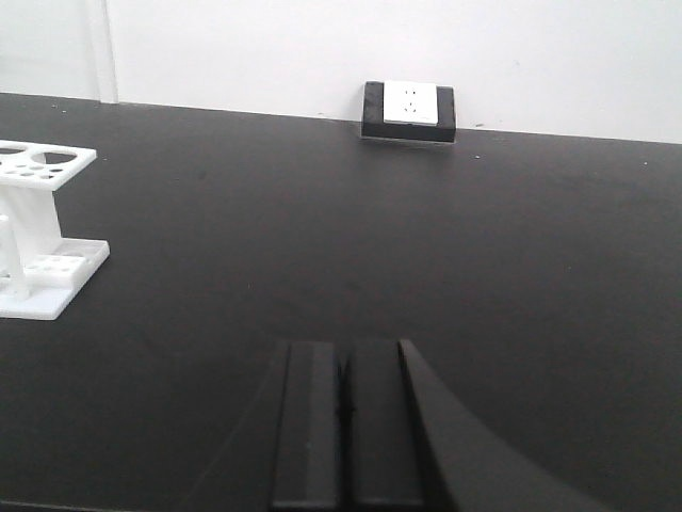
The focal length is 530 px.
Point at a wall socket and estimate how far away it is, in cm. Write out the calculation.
Location: (410, 101)
Endpoints: (384, 103), (437, 103)
Size in pixels = 437 − 384 = 53 px
Actual size ≈ 8.3 cm
Distance from the camera = focal length × actual size ÷ size in pixels = 530 × 8.3 ÷ 53 = 83.0 cm
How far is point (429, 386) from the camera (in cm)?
9.5
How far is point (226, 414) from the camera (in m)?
0.309
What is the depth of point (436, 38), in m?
0.851
